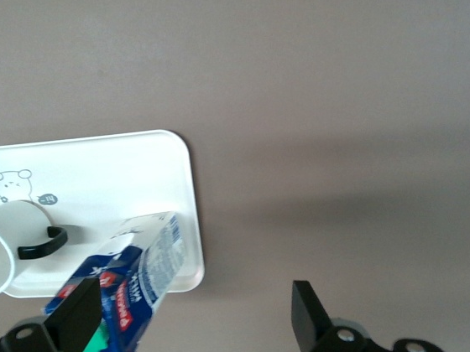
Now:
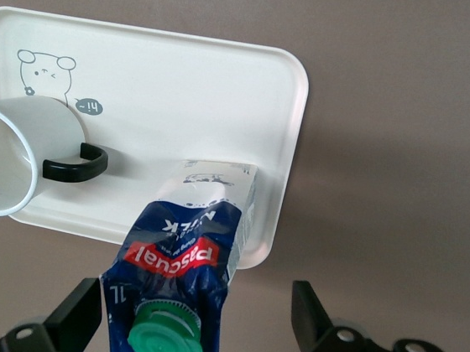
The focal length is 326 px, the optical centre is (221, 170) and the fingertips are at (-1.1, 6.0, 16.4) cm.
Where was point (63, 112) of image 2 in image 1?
[29, 209]
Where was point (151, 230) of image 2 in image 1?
[81, 276]
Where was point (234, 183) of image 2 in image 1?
[144, 230]
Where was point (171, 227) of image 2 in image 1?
[96, 271]
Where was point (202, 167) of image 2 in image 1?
[131, 222]
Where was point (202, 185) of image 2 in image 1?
[121, 237]
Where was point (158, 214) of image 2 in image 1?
[89, 264]
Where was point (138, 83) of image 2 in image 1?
[77, 175]
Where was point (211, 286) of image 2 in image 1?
[103, 299]
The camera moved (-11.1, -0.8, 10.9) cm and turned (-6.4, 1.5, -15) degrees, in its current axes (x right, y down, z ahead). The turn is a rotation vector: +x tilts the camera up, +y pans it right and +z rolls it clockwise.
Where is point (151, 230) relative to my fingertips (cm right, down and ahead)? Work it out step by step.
In image 1: (81, 276)
Lens distortion: small
Without the rotation = (81, 276) rotated by (6.4, -1.5, 15) degrees = (56, 198)
Disparity in x = 56 - 151 = -95 px
Pixels from centre = 56 - 221 = -165 px
Depth = (focal length * move right - pixels from centre * move ahead) / disparity = (326 * (-11.1) - (-165) * 10.9) / (-95) = (-3618.6 - (-1798.5)) / (-95) = -1820.1 / (-95) = 19.2 cm
Right of the camera = (x - centre x) * depth / focal length = (151 - 221) * 19.2 / 326 = -4.1 cm
Down from the camera = (y - centre y) * depth / focal length = (230 - 170) * 19.2 / 326 = 3.5 cm
Offset = (right, down, depth) - fingertips = (-4.1, 3.5, 19.2) - (-1.1, 6.0, 16.4) = (-3.0, -2.5, 2.8) cm
Between the fingers? no
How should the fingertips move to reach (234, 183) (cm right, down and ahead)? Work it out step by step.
In image 1: (144, 230)
Lens distortion: small
Without the rotation = (144, 230) rotated by (6.4, -1.5, 15) degrees = (128, 171)
Disparity in x = 128 - 234 = -106 px
Pixels from centre = 128 - 221 = -93 px
Depth = (focal length * move right - pixels from centre * move ahead) / disparity = (326 * (-11.1) - (-93) * 10.9) / (-106) = (-3618.6 - (-1013.7)) / (-106) = -2604.9 / (-106) = 24.6 cm
Right of the camera = (x - centre x) * depth / focal length = (234 - 221) * 24.6 / 326 = 1.0 cm
Down from the camera = (y - centre y) * depth / focal length = (183 - 170) * 24.6 / 326 = 1.0 cm
Offset = (right, down, depth) - fingertips = (1.0, 1.0, 24.6) - (-1.1, 6.0, 16.4) = (2.1, -5.0, 8.2) cm
Between the fingers? no
